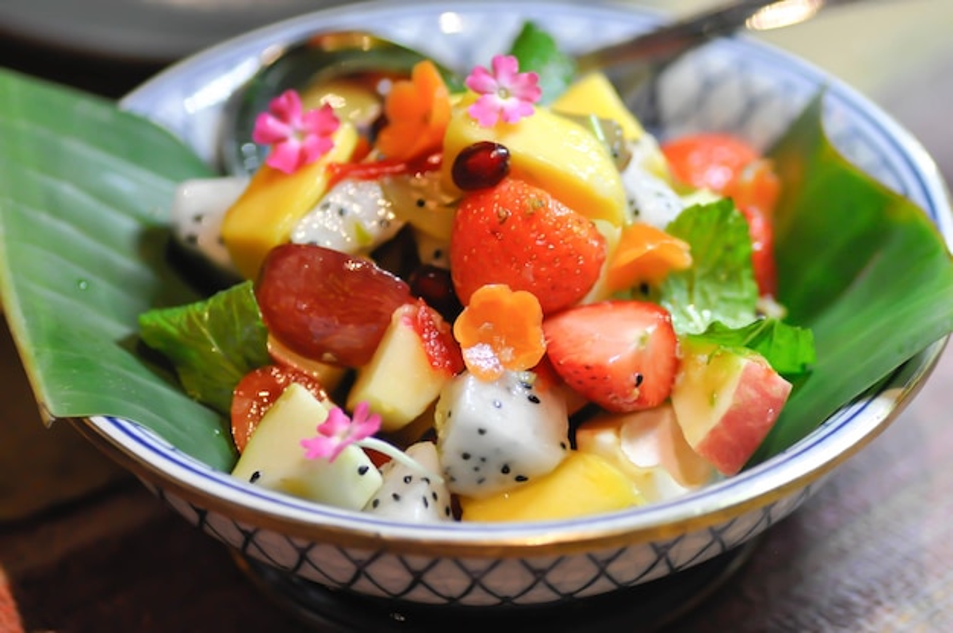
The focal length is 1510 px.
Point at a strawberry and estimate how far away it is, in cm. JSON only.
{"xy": [524, 245], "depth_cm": 28.9}
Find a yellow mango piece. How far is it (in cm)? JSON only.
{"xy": [560, 493], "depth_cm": 27.4}
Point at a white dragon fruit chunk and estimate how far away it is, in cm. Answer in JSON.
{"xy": [498, 432], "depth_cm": 27.3}
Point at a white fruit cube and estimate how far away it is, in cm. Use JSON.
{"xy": [291, 461], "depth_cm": 27.5}
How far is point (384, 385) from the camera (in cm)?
28.7
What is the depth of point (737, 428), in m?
0.28
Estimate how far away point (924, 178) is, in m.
0.33
